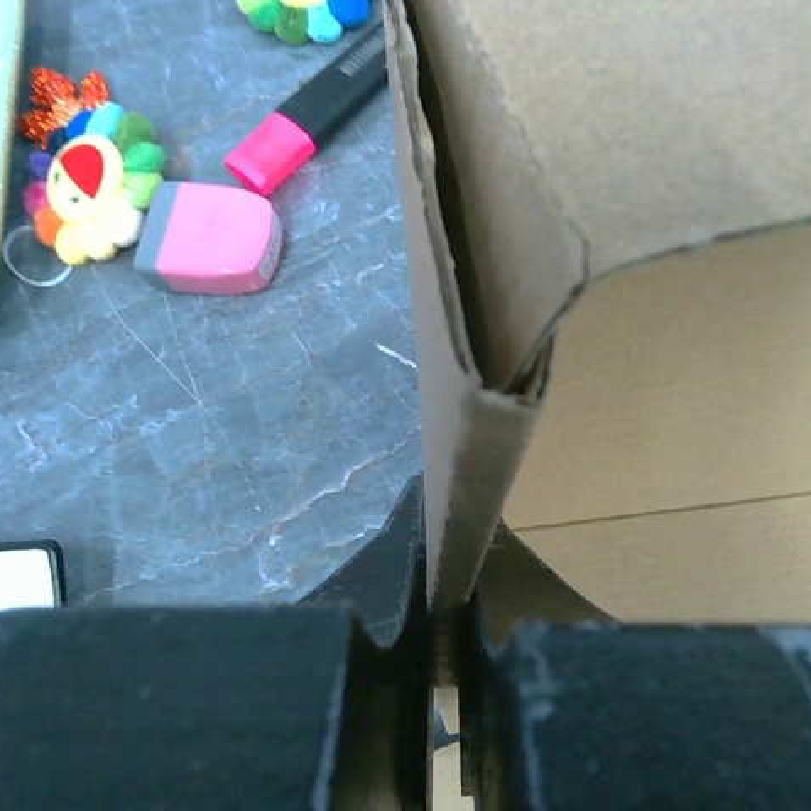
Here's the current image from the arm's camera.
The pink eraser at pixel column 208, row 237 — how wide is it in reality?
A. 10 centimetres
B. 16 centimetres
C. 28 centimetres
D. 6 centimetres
D. 6 centimetres
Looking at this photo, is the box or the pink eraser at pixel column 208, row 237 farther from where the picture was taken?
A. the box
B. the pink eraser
B. the pink eraser
